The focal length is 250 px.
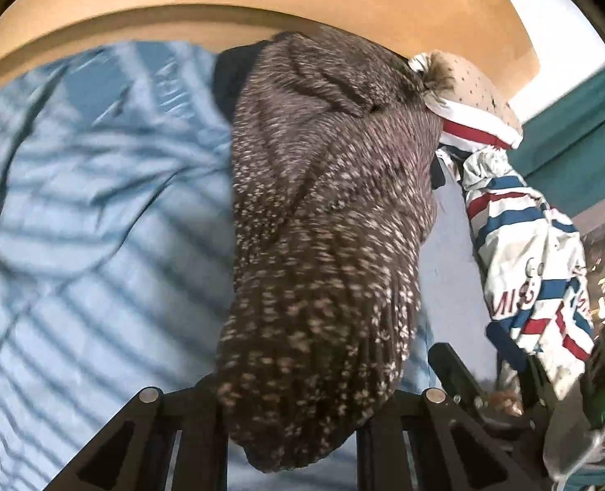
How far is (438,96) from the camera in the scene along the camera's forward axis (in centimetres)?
39.0

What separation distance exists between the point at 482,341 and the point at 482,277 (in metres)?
0.14

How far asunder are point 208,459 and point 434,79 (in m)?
0.60

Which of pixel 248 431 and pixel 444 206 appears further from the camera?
pixel 444 206

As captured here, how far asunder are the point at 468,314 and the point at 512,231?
20.4 centimetres

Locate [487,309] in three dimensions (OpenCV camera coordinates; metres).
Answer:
(0.385, 0.128, 0.411)

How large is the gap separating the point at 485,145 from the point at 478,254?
0.856 ft

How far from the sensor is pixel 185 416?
56mm

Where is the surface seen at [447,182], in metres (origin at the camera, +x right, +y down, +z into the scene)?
(0.321, -0.142, 0.486)

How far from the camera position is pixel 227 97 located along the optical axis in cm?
27.0

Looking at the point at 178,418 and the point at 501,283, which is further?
the point at 501,283

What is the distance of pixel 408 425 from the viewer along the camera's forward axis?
0.06 meters

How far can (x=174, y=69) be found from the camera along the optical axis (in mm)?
245

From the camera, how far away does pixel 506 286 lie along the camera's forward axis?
0.39 meters

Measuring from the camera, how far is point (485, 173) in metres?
0.47

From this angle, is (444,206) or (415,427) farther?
(444,206)

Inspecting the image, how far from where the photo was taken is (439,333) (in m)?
0.33
